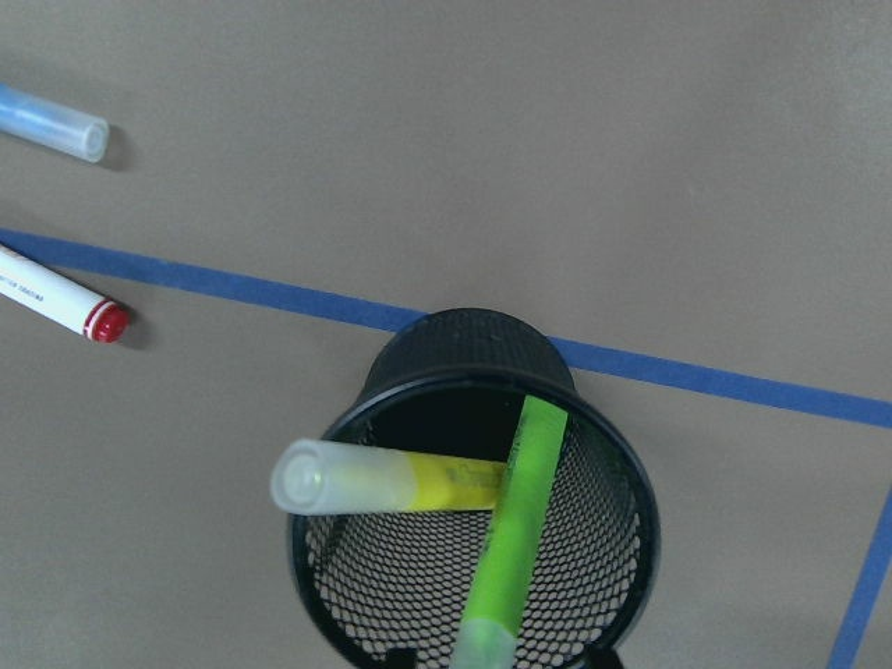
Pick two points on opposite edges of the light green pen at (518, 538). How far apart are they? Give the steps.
Real size ≈ 1.5 cm
Edge pixels: (488, 531), (538, 544)
Apparent size = √((538 − 488)² + (544 − 531)²) = 52 px
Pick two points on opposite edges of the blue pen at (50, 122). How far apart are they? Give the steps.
Real size ≈ 1.4 cm
Edge pixels: (43, 144), (57, 104)
Apparent size = √((57 − 43)² + (144 − 104)²) = 42 px
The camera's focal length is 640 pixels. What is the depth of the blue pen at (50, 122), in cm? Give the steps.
Depth = focal length × real size ÷ apparent size = 640 × 1.4 ÷ 42 = 21.3 cm
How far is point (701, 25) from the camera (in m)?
0.215
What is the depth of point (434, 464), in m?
0.178
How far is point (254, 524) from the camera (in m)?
0.258
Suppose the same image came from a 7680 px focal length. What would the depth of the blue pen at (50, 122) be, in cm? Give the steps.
Depth = focal length × real size ÷ apparent size = 7680 × 1.4 ÷ 42 = 256.0 cm
